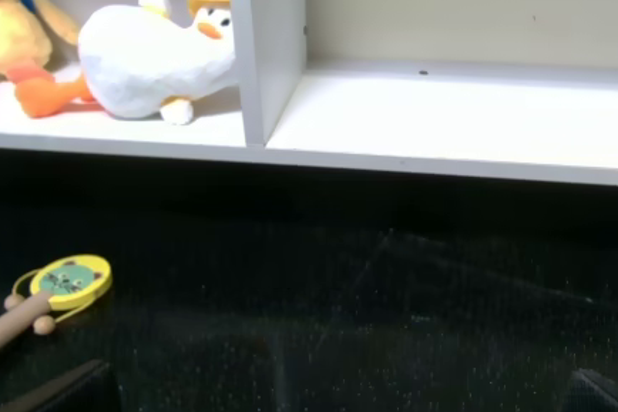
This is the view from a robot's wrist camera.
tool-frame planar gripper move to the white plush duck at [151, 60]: 130 millimeters left, 27 millimeters up.
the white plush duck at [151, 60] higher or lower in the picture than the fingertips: Higher.
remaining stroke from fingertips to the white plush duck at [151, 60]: 248 millimeters.
